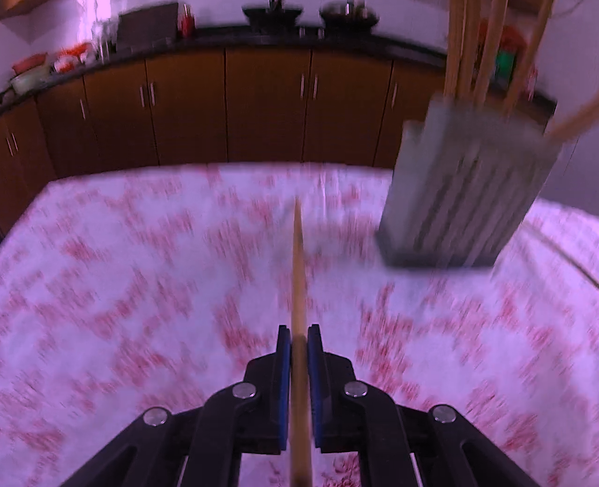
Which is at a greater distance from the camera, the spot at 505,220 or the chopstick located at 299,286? That would be the spot at 505,220.
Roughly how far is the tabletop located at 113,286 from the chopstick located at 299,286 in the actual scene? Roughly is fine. roughly 16 centimeters
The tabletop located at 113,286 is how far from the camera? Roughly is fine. It's about 20 centimeters away.
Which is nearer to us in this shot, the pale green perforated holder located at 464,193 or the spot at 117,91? Looks like the pale green perforated holder located at 464,193.
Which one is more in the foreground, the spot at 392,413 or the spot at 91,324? Closer: the spot at 392,413
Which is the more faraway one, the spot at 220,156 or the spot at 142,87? I think the spot at 220,156.
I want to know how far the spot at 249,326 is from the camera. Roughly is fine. It's 19 centimeters away.
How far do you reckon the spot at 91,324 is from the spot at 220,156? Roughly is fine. Just about 135 centimeters.
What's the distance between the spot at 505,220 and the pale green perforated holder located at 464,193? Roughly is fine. Around 6 centimeters, point to point.
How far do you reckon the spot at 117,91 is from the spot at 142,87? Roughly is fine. I get 15 centimeters.
